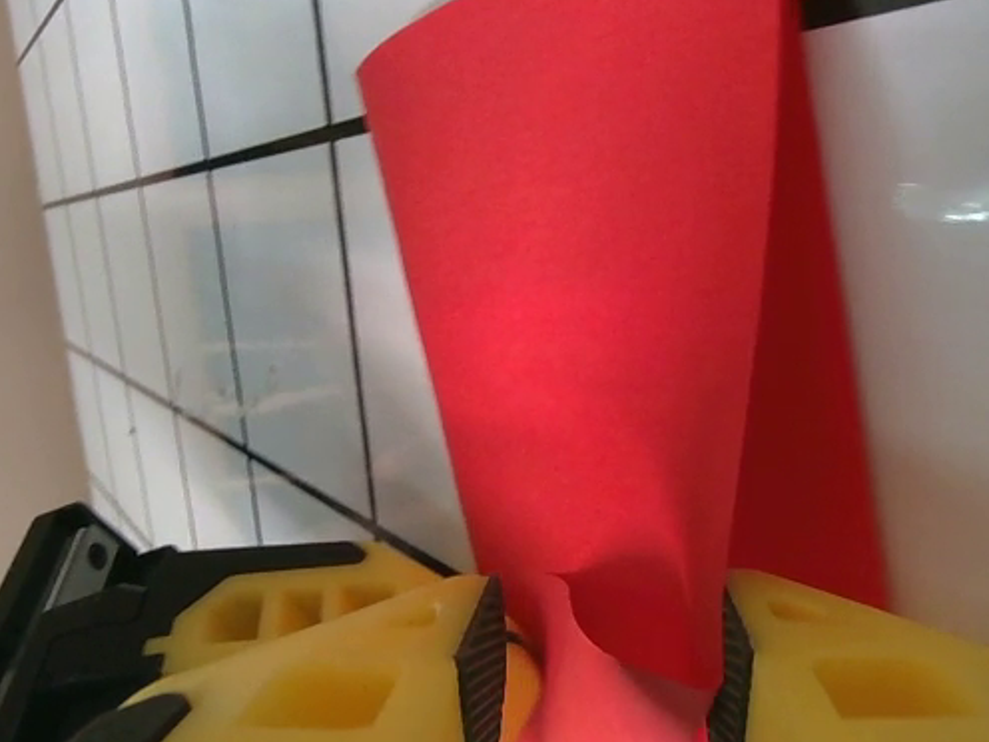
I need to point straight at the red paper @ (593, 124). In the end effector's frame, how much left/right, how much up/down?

0.1 cm left; 4.7 cm up

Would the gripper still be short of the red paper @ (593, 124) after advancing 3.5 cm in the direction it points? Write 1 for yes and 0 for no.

1

